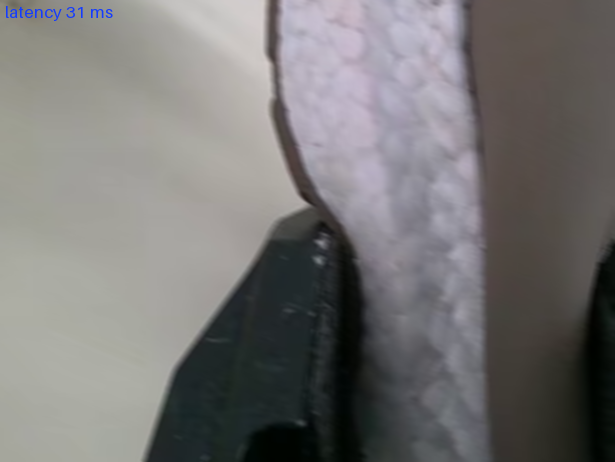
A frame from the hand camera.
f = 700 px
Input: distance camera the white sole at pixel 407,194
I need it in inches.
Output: ~3in
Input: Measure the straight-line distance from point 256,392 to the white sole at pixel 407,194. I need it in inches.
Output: ~1in
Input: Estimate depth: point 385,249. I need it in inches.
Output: ~3in
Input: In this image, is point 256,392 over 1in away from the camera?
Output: Yep
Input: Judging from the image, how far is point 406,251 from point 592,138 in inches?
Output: ~1in
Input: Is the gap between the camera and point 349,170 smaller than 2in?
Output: Nope
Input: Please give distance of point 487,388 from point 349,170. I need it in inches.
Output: ~1in
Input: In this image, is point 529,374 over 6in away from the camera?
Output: Nope
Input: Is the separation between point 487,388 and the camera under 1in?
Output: Nope
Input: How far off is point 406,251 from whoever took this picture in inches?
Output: ~3in
